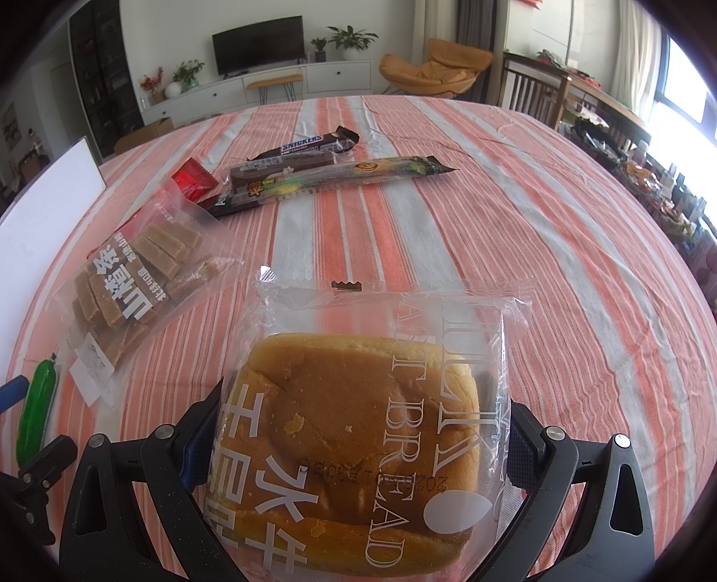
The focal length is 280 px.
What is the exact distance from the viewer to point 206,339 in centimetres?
12.8

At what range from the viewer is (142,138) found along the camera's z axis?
173.2 cm

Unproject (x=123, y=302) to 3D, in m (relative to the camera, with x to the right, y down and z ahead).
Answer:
(-0.128, 0.003, 0.113)

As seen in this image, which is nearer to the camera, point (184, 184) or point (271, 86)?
point (184, 184)

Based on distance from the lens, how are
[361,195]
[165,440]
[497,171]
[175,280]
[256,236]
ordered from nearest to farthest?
[165,440] → [175,280] → [256,236] → [361,195] → [497,171]

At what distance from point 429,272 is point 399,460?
0.364 ft

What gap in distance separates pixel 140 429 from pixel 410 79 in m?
1.938

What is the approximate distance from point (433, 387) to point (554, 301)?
0.401 feet

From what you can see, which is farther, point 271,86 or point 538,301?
point 271,86

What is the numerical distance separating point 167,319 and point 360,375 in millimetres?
127

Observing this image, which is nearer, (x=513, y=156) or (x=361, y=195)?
(x=361, y=195)

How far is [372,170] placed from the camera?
20.0 centimetres

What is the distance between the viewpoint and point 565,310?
0.441 feet

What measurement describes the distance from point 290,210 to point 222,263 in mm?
63

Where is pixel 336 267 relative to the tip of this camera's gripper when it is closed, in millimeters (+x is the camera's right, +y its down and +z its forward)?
(-11, -53, 27)

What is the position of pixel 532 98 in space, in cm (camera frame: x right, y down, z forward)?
(123.5, -137.6, 124.3)

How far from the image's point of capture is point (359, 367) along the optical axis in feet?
0.256

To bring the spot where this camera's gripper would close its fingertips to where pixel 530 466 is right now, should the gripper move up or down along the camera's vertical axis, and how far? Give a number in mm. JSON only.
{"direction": "down", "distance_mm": 17}

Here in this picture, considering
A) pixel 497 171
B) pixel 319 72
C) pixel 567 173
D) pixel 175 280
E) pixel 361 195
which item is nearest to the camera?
pixel 175 280

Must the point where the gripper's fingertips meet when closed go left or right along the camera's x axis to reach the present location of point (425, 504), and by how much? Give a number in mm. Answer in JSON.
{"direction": "right", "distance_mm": 17}

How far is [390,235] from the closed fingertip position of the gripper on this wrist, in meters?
0.088

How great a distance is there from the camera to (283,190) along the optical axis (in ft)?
0.624

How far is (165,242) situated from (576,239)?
0.303 metres

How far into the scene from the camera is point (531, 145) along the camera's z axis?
302mm

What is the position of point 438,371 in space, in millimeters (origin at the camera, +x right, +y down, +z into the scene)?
(24, 22, 76)

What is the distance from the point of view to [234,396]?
0.250ft

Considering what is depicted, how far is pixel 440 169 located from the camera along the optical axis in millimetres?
205
